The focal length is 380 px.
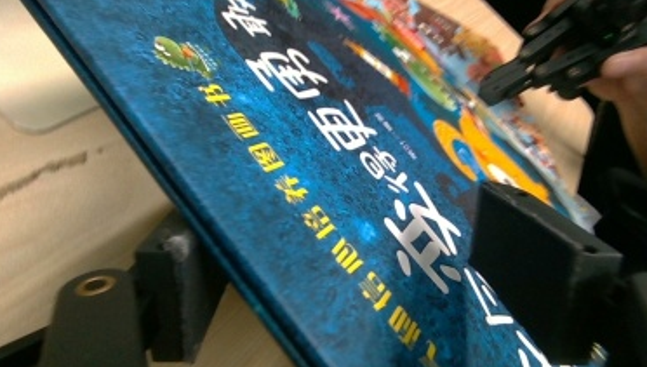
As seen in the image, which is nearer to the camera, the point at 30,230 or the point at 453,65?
the point at 30,230

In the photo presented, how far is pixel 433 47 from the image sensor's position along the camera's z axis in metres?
0.333

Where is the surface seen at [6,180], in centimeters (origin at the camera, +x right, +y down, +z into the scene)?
(-13.1, -0.1, 15.4)

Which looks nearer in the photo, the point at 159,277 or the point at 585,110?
the point at 159,277

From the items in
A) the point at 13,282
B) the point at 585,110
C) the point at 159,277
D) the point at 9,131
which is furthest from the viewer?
the point at 585,110

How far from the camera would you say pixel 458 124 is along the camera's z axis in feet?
0.774

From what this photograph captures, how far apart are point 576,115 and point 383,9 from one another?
0.349m

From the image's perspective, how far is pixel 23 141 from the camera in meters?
0.164

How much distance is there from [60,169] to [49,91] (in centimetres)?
4.4

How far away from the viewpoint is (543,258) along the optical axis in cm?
7.6

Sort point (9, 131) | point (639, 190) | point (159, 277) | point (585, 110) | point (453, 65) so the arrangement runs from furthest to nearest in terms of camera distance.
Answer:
point (585, 110)
point (639, 190)
point (453, 65)
point (9, 131)
point (159, 277)

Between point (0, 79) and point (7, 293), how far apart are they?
10.1 cm

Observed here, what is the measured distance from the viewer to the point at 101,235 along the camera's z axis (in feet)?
0.528

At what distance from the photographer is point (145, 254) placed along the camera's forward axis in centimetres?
6.5

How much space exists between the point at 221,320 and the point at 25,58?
159 mm

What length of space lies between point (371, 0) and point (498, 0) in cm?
53.9

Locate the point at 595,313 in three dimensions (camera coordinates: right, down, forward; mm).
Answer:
(51, 24, 70)

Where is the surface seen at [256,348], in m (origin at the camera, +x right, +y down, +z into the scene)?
(-0.030, 0.074, 0.169)

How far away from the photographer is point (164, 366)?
5.85 inches

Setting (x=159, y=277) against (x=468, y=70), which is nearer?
(x=159, y=277)

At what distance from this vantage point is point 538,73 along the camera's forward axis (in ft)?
0.967

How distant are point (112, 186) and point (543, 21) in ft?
1.086

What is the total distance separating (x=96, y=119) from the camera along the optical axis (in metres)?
0.185
